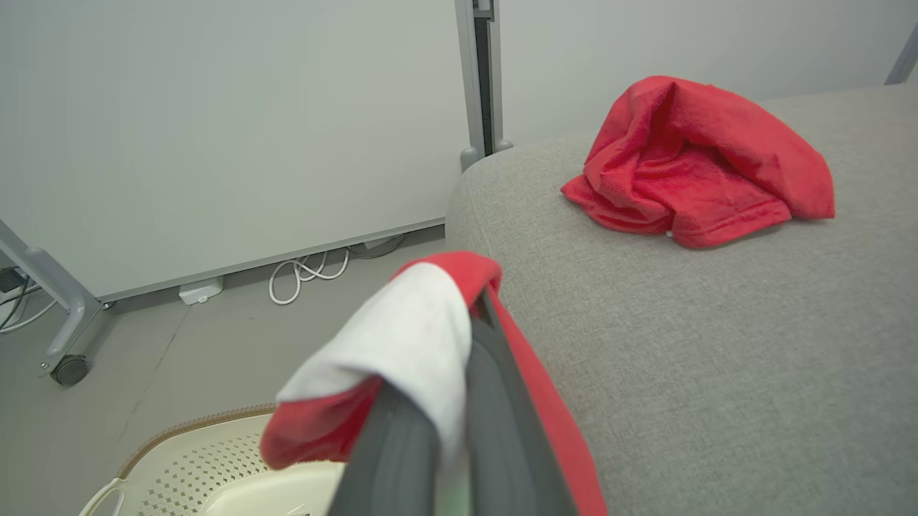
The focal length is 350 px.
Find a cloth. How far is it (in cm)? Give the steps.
Location: (703, 173)
Endpoints: (688, 245), (723, 90)
Apparent span = √((723 − 688)² + (245 − 90)²) = 159 px
True span ≈ 12.0 cm
Depth = focal length × true span ÷ apparent span = 350 × 12.0 ÷ 159 = 26.4 cm
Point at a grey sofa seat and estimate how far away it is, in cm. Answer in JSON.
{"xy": [728, 353], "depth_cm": 20.3}
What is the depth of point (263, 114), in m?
0.63
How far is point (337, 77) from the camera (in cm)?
62.0
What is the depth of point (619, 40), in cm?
66.5
